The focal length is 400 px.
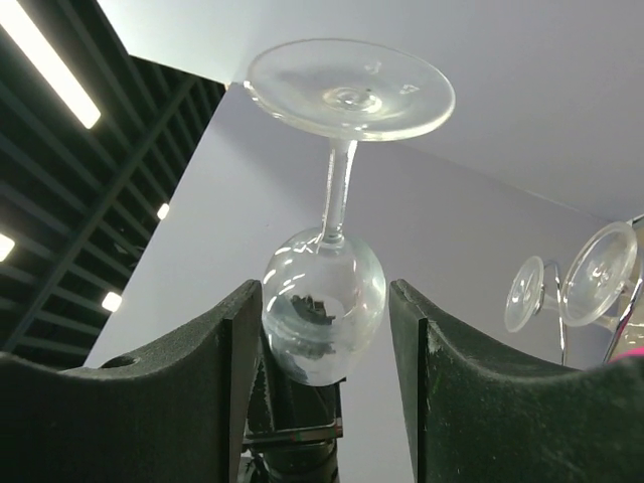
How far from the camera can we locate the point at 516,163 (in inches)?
31.18

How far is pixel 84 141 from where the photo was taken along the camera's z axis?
200.9 cm

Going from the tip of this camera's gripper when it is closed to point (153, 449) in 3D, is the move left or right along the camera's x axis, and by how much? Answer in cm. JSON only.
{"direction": "left", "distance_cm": 2.7}

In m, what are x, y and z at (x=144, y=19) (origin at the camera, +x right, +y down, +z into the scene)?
(-0.383, -0.473, 0.812)

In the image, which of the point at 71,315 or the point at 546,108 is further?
the point at 71,315

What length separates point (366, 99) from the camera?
12.6 centimetres

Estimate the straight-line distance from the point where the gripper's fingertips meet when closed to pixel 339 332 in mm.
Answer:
49

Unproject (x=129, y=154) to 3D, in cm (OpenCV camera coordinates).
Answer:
(-119.0, -55.2, 234.1)

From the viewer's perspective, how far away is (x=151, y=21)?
31.90 inches

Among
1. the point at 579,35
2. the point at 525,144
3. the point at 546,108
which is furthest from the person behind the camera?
the point at 525,144

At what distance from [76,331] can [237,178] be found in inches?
93.47

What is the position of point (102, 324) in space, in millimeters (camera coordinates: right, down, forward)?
(-1633, 559, 2822)

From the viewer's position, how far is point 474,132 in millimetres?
761

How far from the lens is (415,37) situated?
0.621m

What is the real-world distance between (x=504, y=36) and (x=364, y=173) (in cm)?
37.3

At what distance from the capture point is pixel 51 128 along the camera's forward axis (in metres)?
1.801

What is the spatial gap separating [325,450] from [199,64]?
0.870m

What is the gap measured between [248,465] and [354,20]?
63.5 cm

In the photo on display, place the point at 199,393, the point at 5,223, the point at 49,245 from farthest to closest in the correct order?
the point at 49,245 > the point at 5,223 > the point at 199,393

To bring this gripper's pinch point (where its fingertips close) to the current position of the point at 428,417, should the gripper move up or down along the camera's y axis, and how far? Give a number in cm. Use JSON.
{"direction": "down", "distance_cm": 2.4}

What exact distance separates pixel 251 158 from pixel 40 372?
34.15 inches

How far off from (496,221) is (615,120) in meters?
0.280

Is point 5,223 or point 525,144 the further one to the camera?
point 5,223

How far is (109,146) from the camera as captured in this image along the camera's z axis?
218.4 cm

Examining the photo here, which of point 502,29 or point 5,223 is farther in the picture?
point 5,223

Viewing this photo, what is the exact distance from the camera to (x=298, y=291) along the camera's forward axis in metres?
0.189

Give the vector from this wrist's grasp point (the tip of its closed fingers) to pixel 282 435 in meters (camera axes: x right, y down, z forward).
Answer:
(-0.029, 0.106, 0.104)
